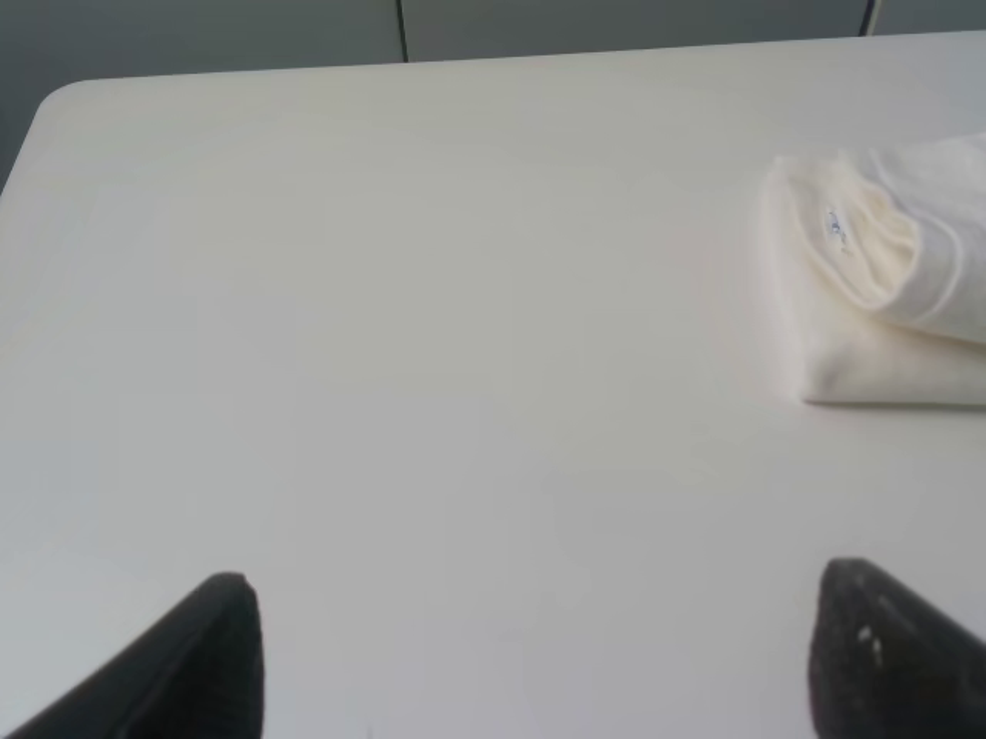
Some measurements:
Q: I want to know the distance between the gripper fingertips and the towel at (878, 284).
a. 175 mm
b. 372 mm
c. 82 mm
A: b
